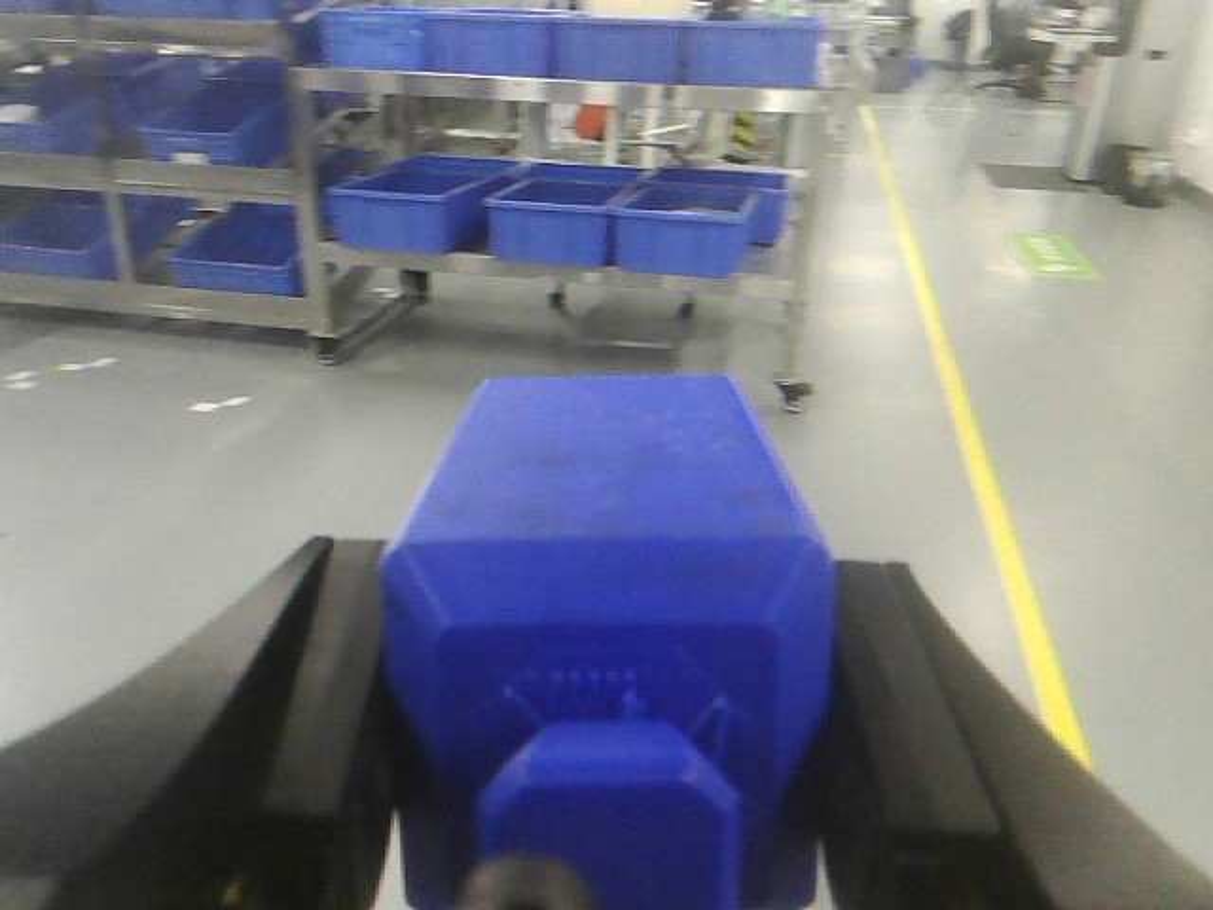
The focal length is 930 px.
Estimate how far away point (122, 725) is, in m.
0.072
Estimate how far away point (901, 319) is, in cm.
315.7
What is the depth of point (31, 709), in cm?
154.7
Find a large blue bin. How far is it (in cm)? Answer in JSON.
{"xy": [609, 558], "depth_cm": 8.8}
